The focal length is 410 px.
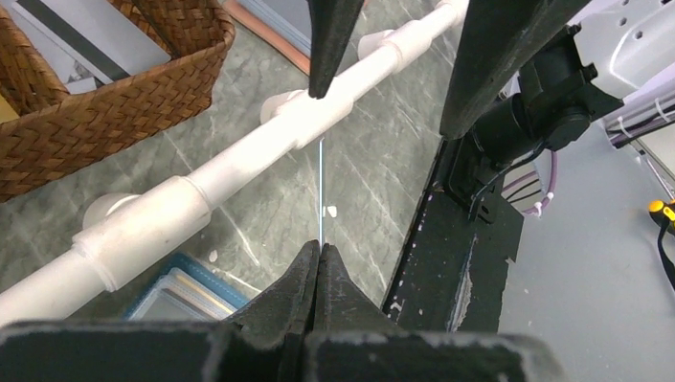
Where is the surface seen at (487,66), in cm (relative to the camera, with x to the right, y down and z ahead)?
(6.0, -5.0, 16.6)

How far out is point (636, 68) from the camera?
333 millimetres

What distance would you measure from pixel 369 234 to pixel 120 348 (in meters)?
0.326

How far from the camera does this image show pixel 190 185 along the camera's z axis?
0.748 ft

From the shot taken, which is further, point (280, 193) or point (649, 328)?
point (649, 328)

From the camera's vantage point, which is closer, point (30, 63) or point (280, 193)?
point (30, 63)

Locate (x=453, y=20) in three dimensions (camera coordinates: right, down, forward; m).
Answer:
(0.127, -0.186, 0.455)

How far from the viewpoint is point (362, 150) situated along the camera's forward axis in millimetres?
388

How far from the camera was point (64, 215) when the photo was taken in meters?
0.246

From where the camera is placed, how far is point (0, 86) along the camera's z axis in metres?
0.252

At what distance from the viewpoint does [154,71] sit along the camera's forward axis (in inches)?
8.81

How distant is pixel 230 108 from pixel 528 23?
23.8 cm

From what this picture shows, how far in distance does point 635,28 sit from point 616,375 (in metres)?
0.369

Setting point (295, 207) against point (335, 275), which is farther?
point (295, 207)

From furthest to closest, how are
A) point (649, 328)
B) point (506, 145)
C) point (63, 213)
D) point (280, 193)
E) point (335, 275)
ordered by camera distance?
1. point (649, 328)
2. point (506, 145)
3. point (280, 193)
4. point (63, 213)
5. point (335, 275)

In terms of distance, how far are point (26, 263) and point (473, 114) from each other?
24.7 cm

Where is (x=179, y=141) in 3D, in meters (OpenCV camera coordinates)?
(-0.114, -0.036, 0.300)

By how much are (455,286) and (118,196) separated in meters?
0.289

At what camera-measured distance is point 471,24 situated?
0.603 feet

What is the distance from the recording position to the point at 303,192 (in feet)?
1.107

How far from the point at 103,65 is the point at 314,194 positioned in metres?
0.177

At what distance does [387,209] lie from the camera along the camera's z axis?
377mm

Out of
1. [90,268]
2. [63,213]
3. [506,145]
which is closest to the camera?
[90,268]
